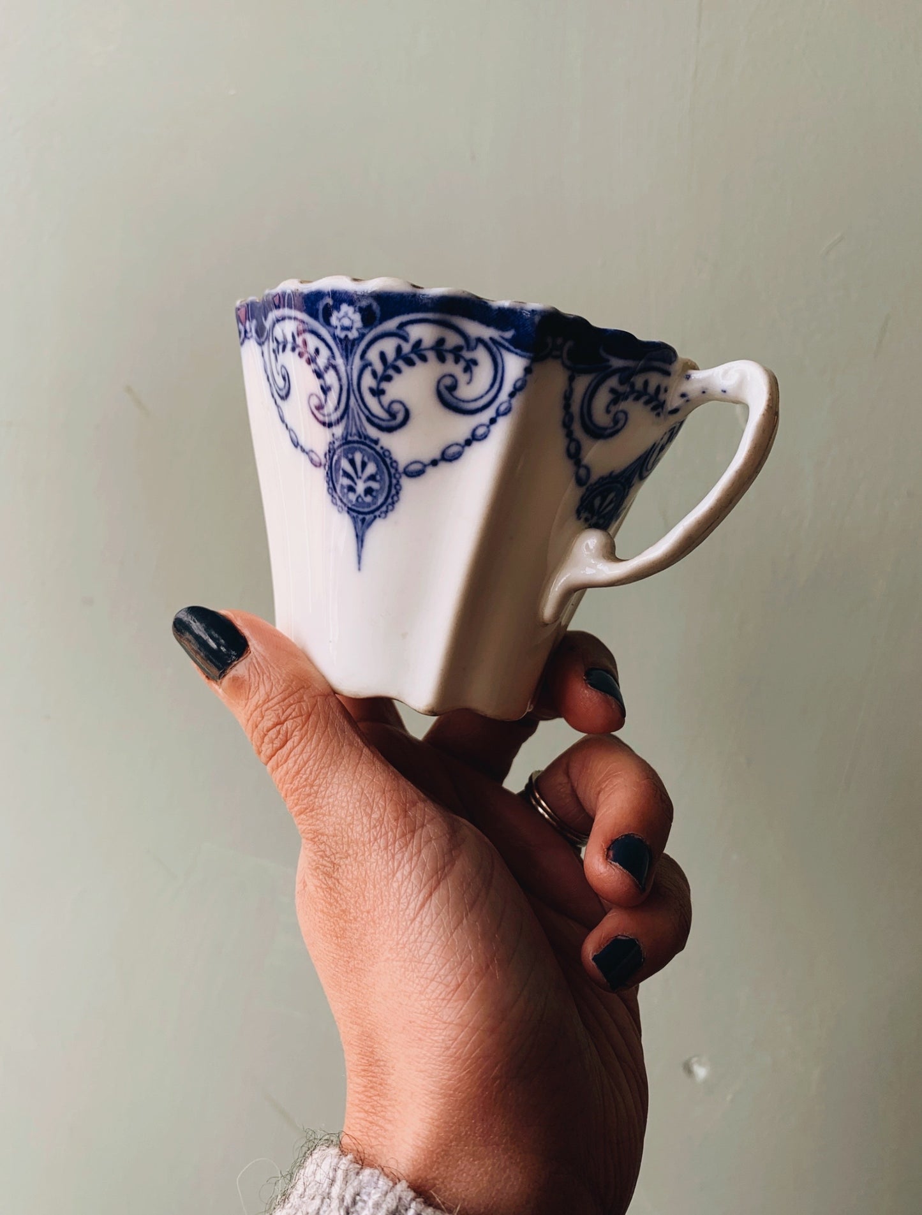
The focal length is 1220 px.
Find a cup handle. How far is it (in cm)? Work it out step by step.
Position in the image: (707, 511)
Opposite edges: (552, 622), (775, 379)
Apparent size = sqrt((775 - 552)**2 + (622 - 379)**2) = 330 px
Real size ~ 5.1 cm
Distance from the camera = focal length * real size / apparent size = 1220 * 5.1 / 330 = 18.9 cm
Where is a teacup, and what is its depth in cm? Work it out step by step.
Position in the image: (463, 478)
Opposite edges: (266, 503), (773, 434)
Apparent size = sqrt((773 - 266)**2 + (503 - 434)**2) = 512 px
Real size ~ 7.9 cm
Distance from the camera = focal length * real size / apparent size = 1220 * 7.9 / 512 = 18.8 cm
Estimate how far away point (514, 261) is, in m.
0.27
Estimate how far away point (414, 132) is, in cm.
26.5
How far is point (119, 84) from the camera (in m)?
0.26
